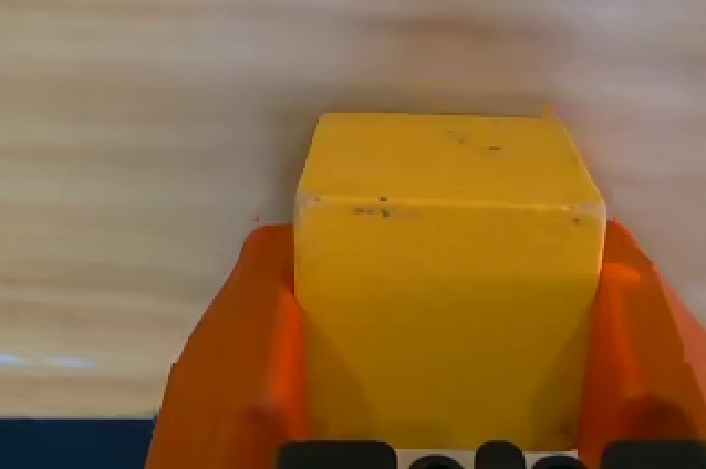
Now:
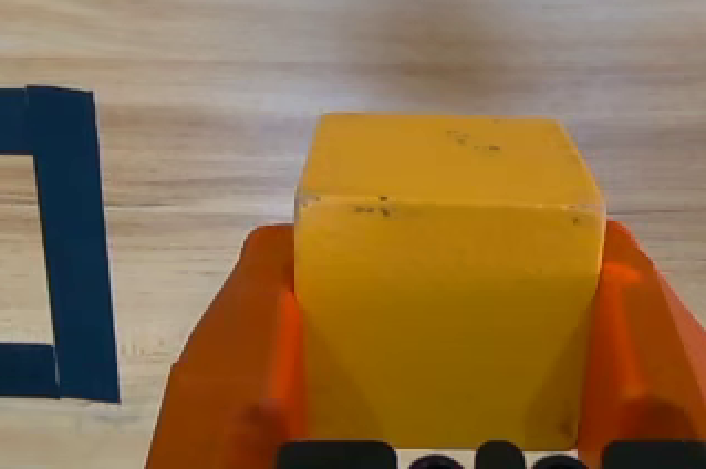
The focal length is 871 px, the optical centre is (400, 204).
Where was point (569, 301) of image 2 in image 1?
moved
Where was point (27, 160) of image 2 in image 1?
out of view
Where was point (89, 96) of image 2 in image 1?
hidden
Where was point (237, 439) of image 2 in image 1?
on the gripper
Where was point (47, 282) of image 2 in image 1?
out of view
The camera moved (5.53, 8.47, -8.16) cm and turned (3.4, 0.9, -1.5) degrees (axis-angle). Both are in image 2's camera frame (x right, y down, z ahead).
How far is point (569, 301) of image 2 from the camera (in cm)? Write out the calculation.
Same point in image 1: it moved, so can't triangulate
Depth by eye ≈ 11.9 cm
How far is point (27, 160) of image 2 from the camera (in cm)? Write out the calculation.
Same point in image 1: out of view, so can't triangulate
Depth by eye ≈ 25.7 cm
